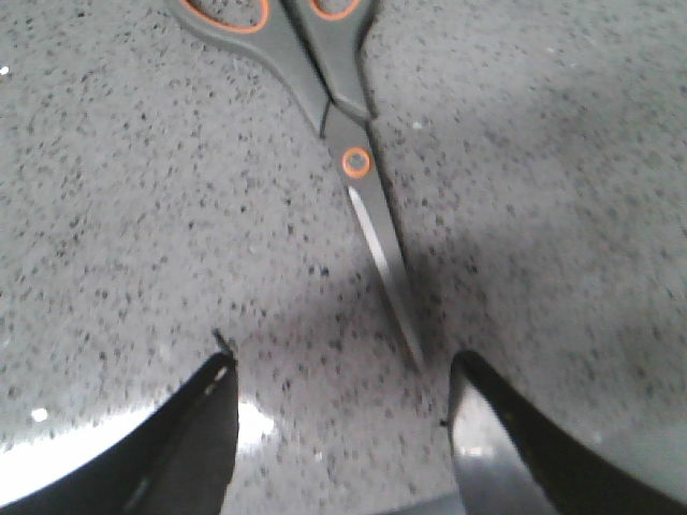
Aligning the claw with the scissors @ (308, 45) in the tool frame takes 1.4 cm left and 7.2 cm up.
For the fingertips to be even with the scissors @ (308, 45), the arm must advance 12.2 cm.
